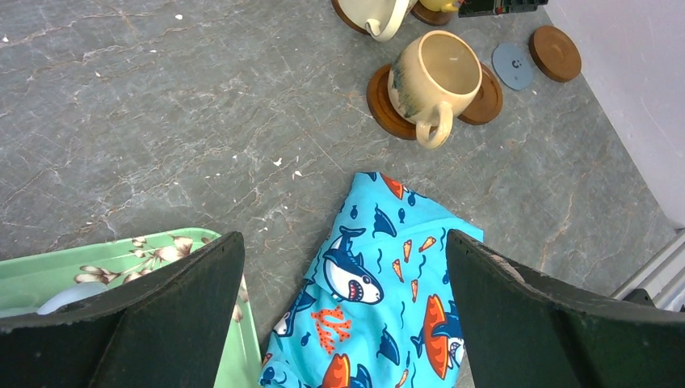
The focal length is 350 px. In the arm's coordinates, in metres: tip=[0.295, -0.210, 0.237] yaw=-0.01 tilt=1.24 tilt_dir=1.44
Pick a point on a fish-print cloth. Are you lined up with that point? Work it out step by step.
Fish-print cloth: pixel (380, 323)
Spot straight below the gripper: (273, 284)
Error right in the image ≈ 0.094 m
Error up in the image ≈ -0.038 m
Image right, in the arm's axes = (cos(yaw), sin(yaw)) = (cos(-0.01), sin(-0.01)) = (1.000, -0.010)
Image up, in the arm's axes = (-sin(yaw), cos(yaw)) = (0.010, 1.000)
Move = error right · image right + error up · image up = 0.094 · (1.000, -0.010) + (-0.038) · (0.010, 1.000) = (0.094, -0.039) m
Goal = tip + move = (0.295, -0.210) + (0.094, -0.039) = (0.389, -0.249) m
Length of the move = √(0.094² + (-0.039)²) = 0.102 m
Lined up (within 0.02 m)? 0.102 ≥ 0.02, so no
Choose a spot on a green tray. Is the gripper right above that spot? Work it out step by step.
Green tray: pixel (120, 259)
Spot straight below the gripper: (273, 284)
Error right in the image ≈ -0.136 m
Error up in the image ≈ 0.018 m
Image right, in the arm's axes = (cos(yaw), sin(yaw)) = (cos(-0.01), sin(-0.01)) = (1.000, -0.010)
Image up, in the arm's axes = (-sin(yaw), cos(yaw)) = (0.010, 1.000)
Move = error right · image right + error up · image up = -0.136 · (1.000, -0.010) + 0.018 · (0.010, 1.000) = (-0.136, 0.019) m
Goal = tip + move = (0.295, -0.210) + (-0.136, 0.019) = (0.159, -0.191) m
Length of the move = √((-0.136)² + 0.019²) = 0.137 m
Lined up (within 0.02 m)? 0.137 ≥ 0.02, so no
